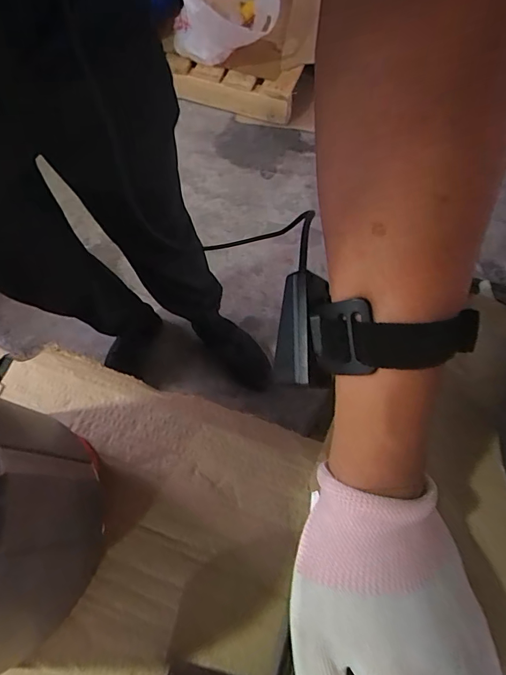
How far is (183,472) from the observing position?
1.014ft

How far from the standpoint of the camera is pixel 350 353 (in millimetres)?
204

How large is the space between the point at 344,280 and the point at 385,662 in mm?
169

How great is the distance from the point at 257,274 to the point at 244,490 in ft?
3.32

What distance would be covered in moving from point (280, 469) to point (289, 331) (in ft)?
0.36

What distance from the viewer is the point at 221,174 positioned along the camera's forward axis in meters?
1.44

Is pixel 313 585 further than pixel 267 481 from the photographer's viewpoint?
No

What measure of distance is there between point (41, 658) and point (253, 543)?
15.0cm

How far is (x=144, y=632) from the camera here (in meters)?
0.27

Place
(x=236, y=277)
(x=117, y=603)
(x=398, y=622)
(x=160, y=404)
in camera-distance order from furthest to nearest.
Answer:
(x=236, y=277), (x=160, y=404), (x=117, y=603), (x=398, y=622)

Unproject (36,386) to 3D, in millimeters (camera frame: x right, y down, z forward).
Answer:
(-176, 39, 342)

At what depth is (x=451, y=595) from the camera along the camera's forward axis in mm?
206

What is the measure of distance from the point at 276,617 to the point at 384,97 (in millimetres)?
294

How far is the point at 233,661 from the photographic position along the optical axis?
26.1cm

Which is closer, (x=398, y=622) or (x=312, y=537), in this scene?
(x=398, y=622)

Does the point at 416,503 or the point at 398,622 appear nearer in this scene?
the point at 398,622

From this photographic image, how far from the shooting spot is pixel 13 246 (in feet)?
1.85

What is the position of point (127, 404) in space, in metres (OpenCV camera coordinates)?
(-0.099, 0.052, 0.331)

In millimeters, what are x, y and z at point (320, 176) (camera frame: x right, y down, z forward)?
(35, -83, 216)

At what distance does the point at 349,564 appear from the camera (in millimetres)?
200

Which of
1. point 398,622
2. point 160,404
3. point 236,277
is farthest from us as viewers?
point 236,277

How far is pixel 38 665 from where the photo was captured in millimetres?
267

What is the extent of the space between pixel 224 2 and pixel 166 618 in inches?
66.93
